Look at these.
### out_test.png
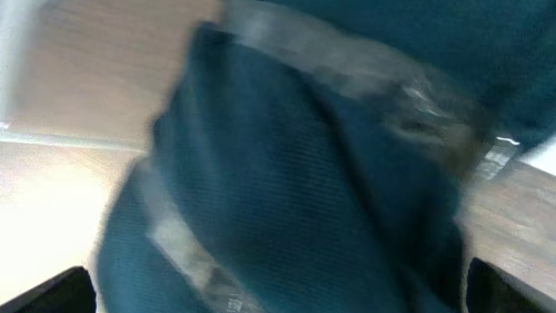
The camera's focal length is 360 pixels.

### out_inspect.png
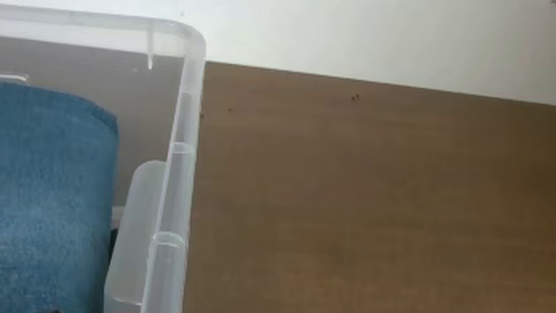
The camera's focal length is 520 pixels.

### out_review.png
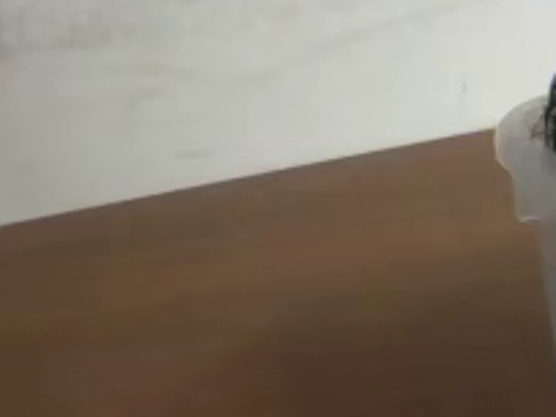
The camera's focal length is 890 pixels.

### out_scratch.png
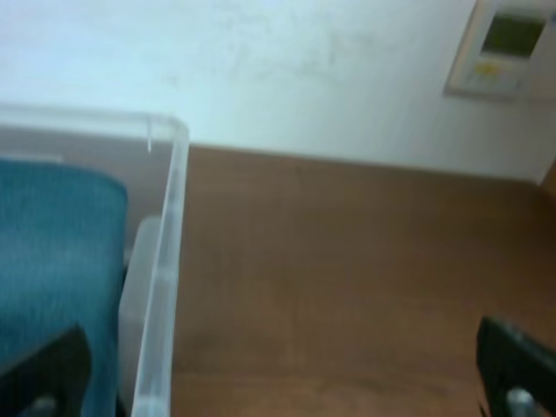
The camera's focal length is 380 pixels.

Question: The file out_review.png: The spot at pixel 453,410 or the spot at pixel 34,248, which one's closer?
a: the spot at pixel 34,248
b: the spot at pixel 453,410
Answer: b

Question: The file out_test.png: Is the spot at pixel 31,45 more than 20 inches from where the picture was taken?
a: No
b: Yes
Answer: a

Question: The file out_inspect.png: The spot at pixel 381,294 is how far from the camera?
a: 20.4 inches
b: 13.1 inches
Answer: b

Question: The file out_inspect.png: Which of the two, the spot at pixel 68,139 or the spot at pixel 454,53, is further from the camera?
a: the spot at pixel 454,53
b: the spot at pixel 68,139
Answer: a

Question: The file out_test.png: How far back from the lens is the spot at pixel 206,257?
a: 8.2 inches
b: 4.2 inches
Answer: b

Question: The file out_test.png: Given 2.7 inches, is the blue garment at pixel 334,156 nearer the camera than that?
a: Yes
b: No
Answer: b

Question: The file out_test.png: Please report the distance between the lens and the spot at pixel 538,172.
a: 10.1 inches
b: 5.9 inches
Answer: b

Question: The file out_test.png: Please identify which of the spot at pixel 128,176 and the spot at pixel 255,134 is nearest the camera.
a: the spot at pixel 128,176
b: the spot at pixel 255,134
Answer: b

